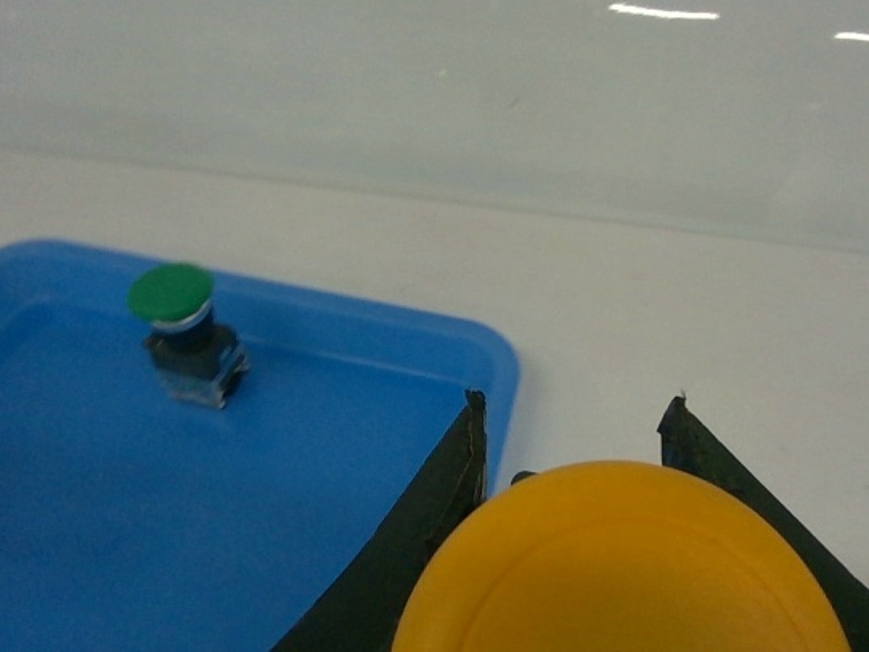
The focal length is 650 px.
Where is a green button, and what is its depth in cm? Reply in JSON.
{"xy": [172, 291], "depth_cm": 30.4}
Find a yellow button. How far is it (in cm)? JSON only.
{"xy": [596, 556], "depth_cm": 6.3}
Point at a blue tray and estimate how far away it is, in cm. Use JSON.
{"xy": [158, 522], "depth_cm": 30.0}
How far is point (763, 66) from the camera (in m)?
0.46
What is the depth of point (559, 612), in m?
0.06
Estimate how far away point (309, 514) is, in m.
0.31
